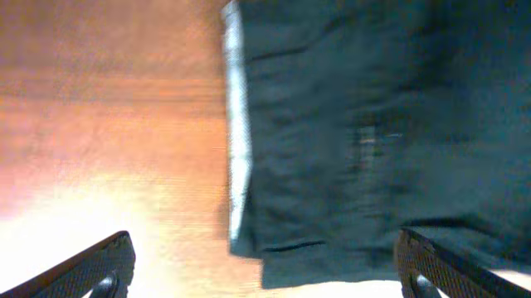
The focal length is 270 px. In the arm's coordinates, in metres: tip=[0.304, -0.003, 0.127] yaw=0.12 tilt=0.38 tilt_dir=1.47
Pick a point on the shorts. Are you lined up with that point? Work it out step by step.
Shorts: at (373, 124)
Going straight down, the gripper lands at: (250, 175)
Offset right in the picture ≈ 0.105 m
Offset up in the picture ≈ 0.045 m
Picture right, in the arm's axes = (cos(yaw), sin(yaw)) = (cos(0.12), sin(0.12)) = (0.993, 0.120)
Picture up, in the arm's axes = (-sin(yaw), cos(yaw)) = (-0.120, 0.993)
Move = offset right × picture right + offset up × picture up = 0.105 × (0.993, 0.120) + 0.045 × (-0.120, 0.993) = (0.099, 0.057) m
New position = tip + move = (0.304, -0.003) + (0.099, 0.057) = (0.403, 0.054) m
Length of the move = √(0.099² + 0.057²) = 0.114 m
Lined up (within 0.02 m)? 0.114 ≥ 0.02, so no
